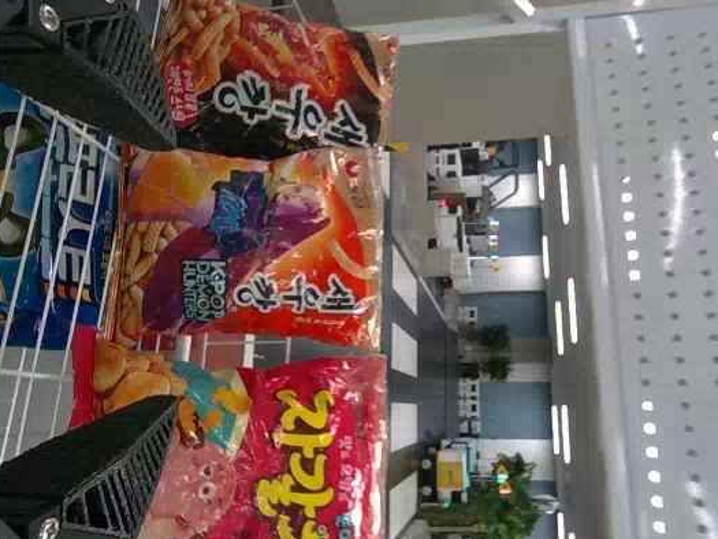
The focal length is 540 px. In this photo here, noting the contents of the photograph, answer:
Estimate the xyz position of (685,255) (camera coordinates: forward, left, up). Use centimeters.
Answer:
(39.2, -24.6, 1.1)

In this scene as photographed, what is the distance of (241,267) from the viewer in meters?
0.41

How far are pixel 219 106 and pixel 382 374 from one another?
0.25 m

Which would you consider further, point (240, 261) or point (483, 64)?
point (483, 64)

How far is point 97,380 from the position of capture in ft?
1.16

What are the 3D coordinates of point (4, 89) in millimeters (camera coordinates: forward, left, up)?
(429, 275, 140)

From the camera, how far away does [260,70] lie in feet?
1.45

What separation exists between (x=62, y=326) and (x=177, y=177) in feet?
0.48

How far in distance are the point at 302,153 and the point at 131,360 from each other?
0.640ft

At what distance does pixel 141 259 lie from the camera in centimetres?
41.4

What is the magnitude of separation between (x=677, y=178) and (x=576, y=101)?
0.10m

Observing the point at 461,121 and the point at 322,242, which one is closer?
the point at 322,242

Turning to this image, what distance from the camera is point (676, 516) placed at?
34.8 centimetres

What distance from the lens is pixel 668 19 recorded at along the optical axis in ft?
1.47

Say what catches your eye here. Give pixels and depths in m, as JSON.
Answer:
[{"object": "leafy plant", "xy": [501, 505], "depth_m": 6.632}]

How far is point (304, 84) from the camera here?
0.45 m

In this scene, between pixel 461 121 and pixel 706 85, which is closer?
pixel 706 85

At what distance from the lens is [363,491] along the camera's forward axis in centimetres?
37.9
